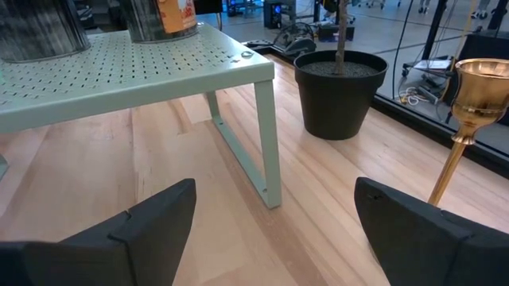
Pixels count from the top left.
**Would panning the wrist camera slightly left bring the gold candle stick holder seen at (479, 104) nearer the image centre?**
no

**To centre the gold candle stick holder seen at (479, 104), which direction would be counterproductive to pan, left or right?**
left

